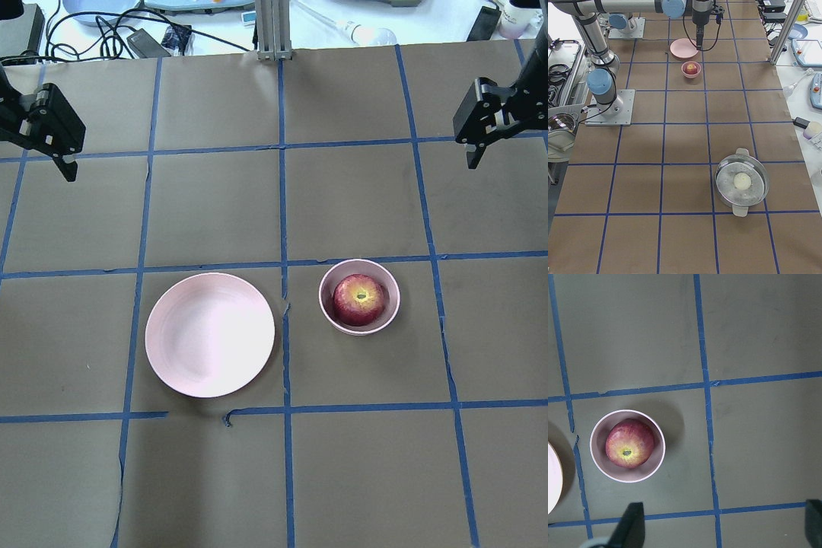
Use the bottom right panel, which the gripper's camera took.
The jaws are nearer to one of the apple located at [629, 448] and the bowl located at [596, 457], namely the apple.
